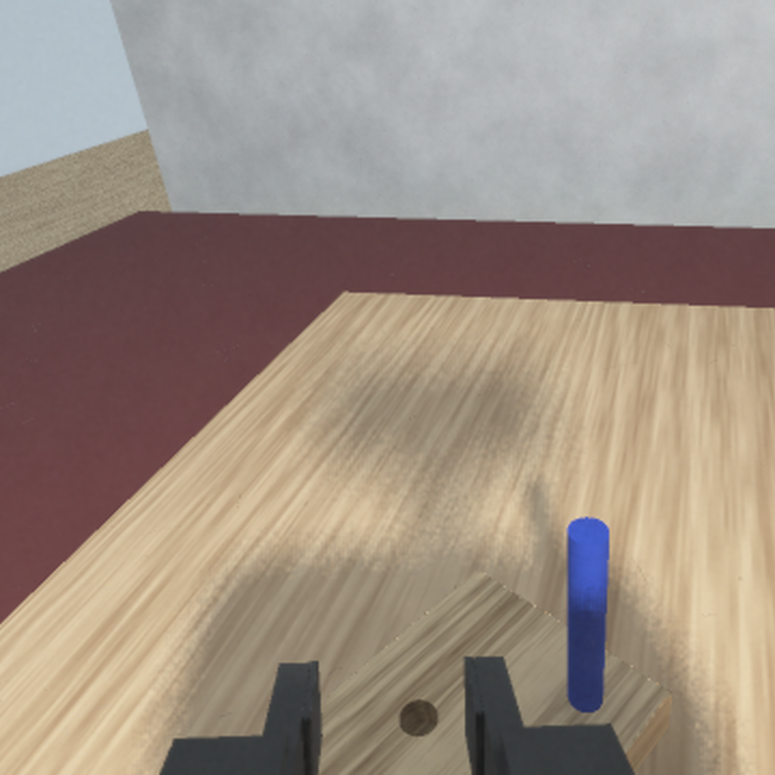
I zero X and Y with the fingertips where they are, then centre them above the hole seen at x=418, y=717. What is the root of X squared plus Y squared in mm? 42
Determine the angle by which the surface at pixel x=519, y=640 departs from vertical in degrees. 90
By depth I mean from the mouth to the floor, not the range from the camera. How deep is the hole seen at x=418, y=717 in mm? 10
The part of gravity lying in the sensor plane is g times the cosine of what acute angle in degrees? 30
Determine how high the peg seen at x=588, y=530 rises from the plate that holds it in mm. 60
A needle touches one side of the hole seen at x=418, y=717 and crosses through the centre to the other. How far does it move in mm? 11
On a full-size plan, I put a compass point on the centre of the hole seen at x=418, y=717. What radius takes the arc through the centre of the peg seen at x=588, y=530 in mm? 45
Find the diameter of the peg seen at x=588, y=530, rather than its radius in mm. 9
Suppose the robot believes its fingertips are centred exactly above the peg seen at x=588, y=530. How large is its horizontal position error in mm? 61
